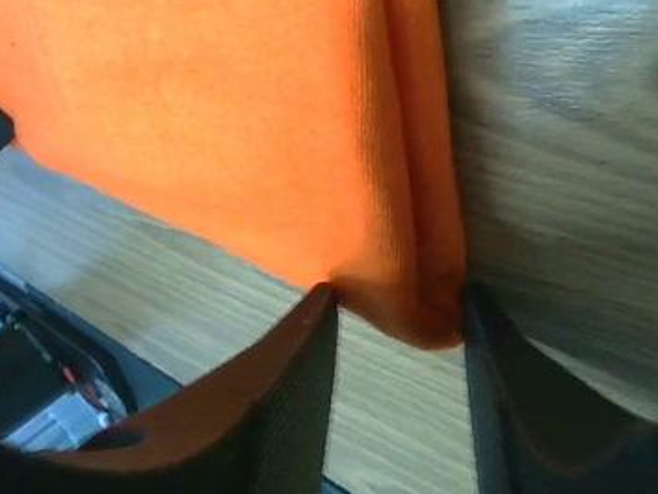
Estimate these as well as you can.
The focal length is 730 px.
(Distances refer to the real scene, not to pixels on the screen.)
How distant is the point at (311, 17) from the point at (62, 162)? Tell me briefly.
14.8 cm
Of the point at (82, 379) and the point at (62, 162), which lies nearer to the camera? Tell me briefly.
Should be the point at (62, 162).
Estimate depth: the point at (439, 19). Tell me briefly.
Around 11.0 cm.
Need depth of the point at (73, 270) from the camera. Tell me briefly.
The depth is 39.1 cm.
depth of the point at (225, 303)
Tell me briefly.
Maybe 25.7 cm.
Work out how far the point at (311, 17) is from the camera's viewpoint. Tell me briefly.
Close to 11.1 cm.
